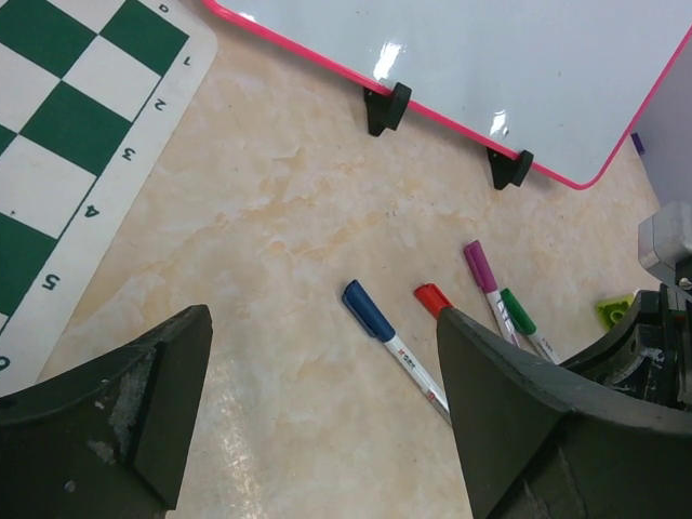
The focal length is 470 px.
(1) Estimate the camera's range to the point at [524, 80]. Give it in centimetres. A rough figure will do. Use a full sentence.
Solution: The distance between the lens and the point at [524, 80] is 39 centimetres.
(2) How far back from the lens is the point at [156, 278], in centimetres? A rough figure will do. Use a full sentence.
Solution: In camera coordinates, the point at [156, 278] has a depth of 22 centimetres.
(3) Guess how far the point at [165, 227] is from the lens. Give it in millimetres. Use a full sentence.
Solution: The point at [165, 227] sits 229 millimetres from the camera.
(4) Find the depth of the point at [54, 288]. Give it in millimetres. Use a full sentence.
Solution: From where the picture was taken, the point at [54, 288] is about 189 millimetres away.
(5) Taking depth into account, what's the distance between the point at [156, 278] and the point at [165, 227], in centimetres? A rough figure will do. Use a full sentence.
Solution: The Euclidean distance from the point at [156, 278] to the point at [165, 227] measures 3 centimetres.
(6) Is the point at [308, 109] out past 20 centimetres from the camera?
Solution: yes
